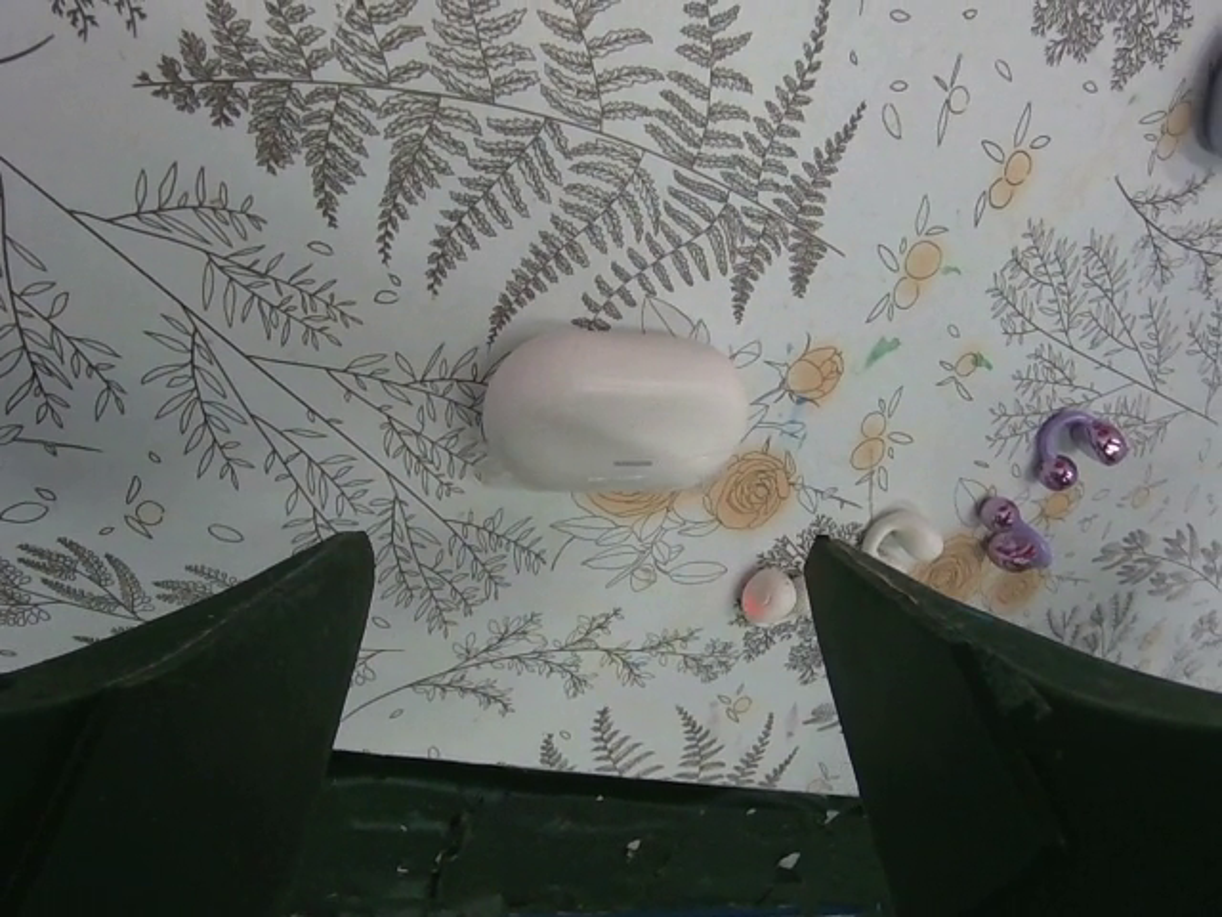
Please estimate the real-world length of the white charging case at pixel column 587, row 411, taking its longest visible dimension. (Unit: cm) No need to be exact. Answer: Roughly 7 cm.
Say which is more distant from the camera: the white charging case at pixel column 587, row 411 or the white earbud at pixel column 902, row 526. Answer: The white earbud, it's more distant.
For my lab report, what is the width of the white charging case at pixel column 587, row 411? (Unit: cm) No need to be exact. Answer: The white charging case at pixel column 587, row 411: about 4 cm.
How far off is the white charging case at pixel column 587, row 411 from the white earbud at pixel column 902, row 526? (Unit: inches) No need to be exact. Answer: It's about 5 in.
